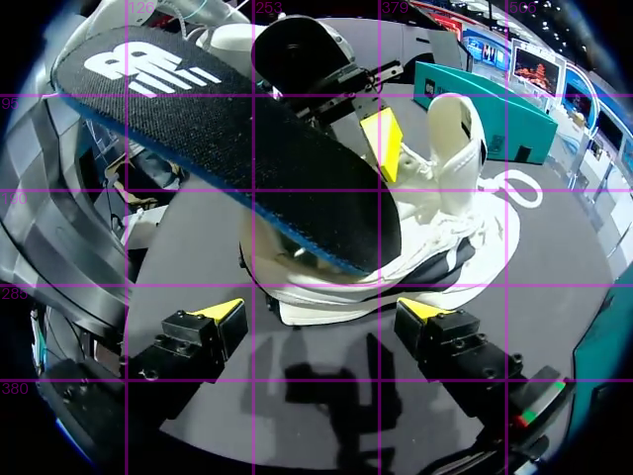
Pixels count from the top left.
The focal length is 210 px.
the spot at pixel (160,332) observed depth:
6.8 in
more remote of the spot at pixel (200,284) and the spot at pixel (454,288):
The spot at pixel (200,284)
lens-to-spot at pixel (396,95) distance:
22.8 in
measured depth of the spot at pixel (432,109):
4.5 in
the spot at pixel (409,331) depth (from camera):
3.5 in
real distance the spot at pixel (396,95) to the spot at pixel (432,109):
24.3 in
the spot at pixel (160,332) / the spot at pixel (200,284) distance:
3.4 in
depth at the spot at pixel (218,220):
11.0 in
